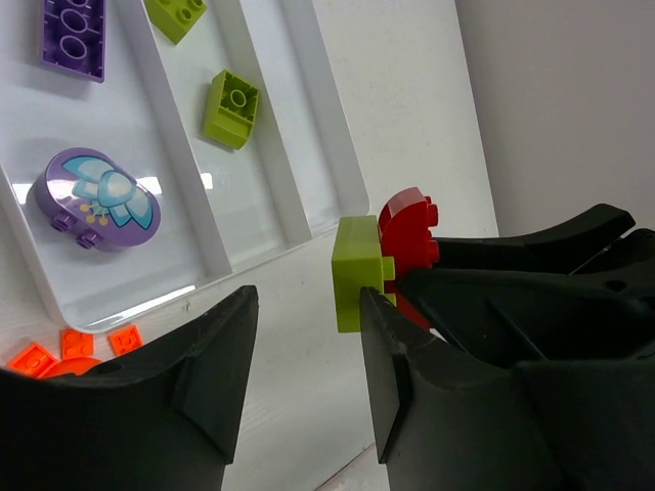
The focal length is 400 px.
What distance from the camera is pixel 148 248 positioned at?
0.265 meters

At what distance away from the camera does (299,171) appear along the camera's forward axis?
0.366 metres

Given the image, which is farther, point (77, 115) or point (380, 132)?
point (380, 132)

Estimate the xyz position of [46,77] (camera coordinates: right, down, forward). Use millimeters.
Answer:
(-166, -102, 233)

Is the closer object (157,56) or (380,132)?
(157,56)

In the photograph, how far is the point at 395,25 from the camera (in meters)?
0.518

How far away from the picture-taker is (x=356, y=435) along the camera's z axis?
0.383 meters

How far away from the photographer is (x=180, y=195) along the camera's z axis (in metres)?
0.283

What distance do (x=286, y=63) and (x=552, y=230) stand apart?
27.7 cm

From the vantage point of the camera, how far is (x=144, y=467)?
0.063m

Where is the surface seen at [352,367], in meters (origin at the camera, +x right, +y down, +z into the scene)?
(0.022, 0.114, 0.390)

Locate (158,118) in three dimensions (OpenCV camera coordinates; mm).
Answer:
(-117, -91, 272)

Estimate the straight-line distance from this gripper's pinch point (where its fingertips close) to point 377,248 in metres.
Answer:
0.031

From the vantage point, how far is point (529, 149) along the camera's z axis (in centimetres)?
66.1

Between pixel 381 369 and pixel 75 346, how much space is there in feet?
0.673

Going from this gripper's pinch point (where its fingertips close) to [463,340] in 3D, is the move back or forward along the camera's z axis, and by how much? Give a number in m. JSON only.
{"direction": "forward", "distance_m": 0.020}

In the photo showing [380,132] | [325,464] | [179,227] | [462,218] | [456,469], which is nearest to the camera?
[456,469]

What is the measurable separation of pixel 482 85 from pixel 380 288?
66.9cm

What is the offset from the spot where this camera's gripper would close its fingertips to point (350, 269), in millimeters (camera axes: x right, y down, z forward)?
(14, -9, 3)

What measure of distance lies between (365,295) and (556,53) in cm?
66.7

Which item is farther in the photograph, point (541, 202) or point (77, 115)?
point (541, 202)

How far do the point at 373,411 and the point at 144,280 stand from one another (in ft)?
0.645

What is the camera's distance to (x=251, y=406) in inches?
12.07

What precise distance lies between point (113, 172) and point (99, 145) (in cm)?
4.1

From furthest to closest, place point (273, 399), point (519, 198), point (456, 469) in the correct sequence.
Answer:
point (519, 198) → point (273, 399) → point (456, 469)

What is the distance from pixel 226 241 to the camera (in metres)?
0.306

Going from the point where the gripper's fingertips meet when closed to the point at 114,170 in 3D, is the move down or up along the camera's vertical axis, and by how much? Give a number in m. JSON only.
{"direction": "up", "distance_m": 0.062}
